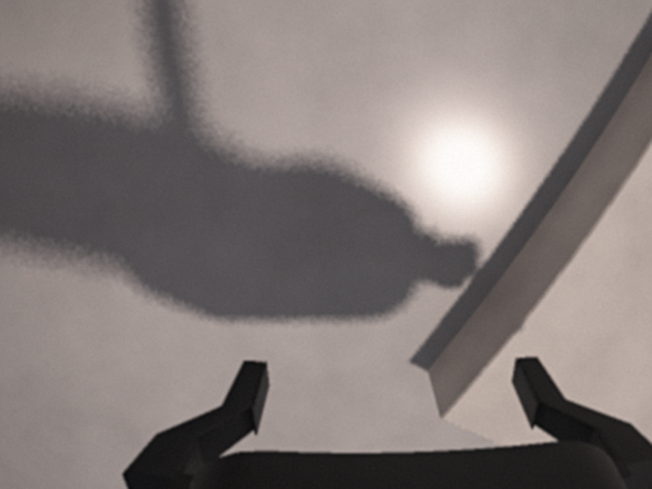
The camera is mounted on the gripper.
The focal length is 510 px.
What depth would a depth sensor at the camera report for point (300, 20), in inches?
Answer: about 6.8 inches
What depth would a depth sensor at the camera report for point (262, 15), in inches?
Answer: about 6.8 inches
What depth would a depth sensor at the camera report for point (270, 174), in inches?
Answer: about 7.6 inches
